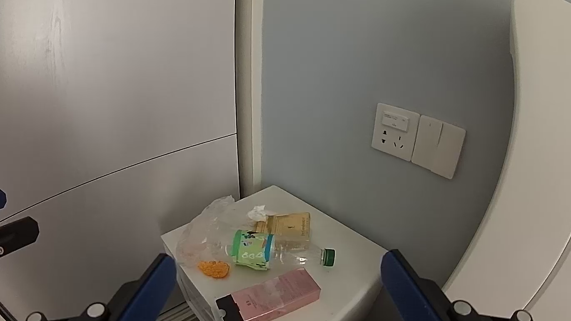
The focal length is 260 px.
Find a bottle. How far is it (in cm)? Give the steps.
Pixel: (255, 250)
Edge pixels: (226, 246), (334, 261)
Apparent size = sqrt((334 - 226)^2 + (261 - 246)^2) = 109 px
Real size ≈ 20.2 cm
Depth = focal length * real size / apparent size = 260 * 20.2 / 109 = 48.2 cm
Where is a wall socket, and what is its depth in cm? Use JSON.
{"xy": [389, 139], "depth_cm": 44.4}
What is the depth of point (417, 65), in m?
0.352
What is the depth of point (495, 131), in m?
0.287
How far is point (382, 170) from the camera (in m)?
0.482
